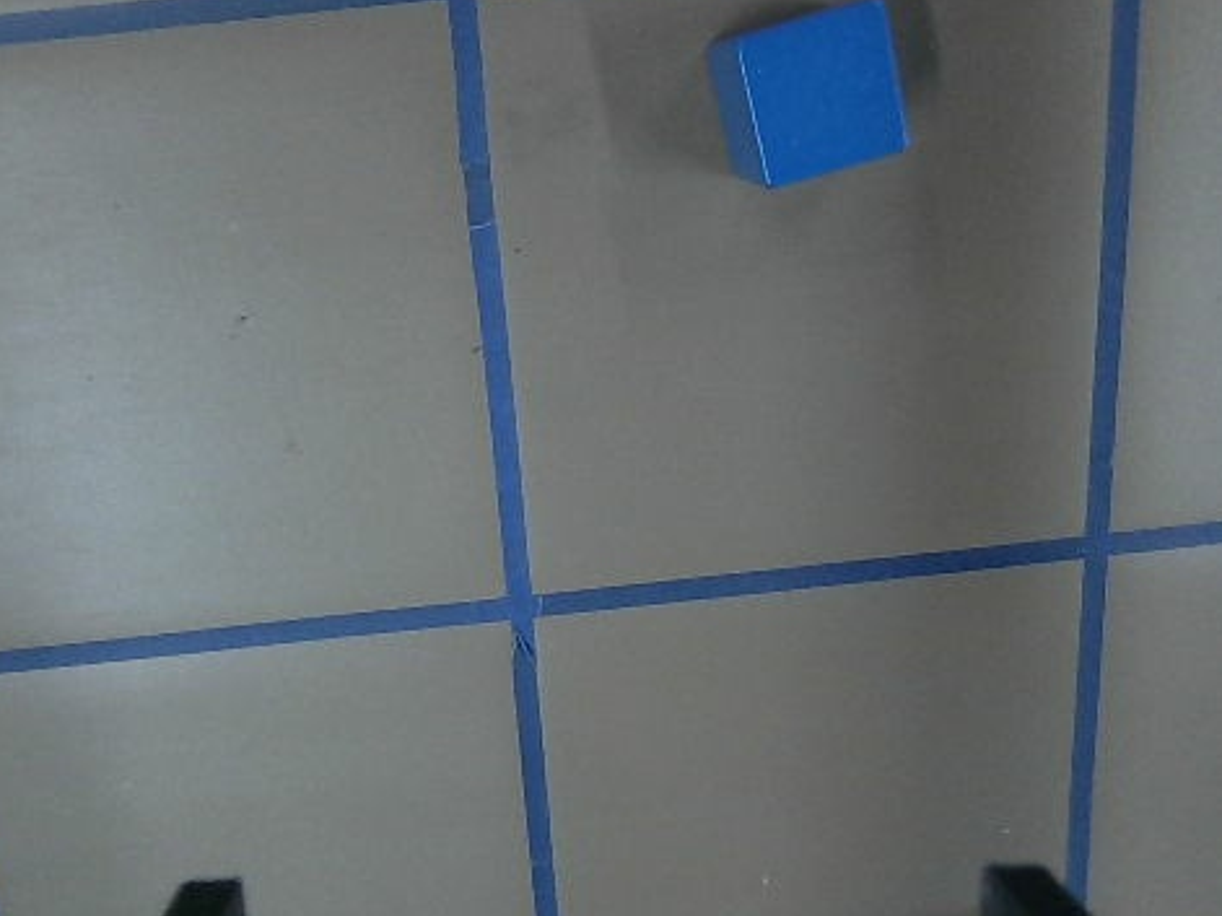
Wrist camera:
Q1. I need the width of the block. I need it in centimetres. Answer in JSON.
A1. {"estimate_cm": 5.9}

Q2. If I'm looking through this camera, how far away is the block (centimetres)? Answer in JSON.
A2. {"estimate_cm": 39.0}

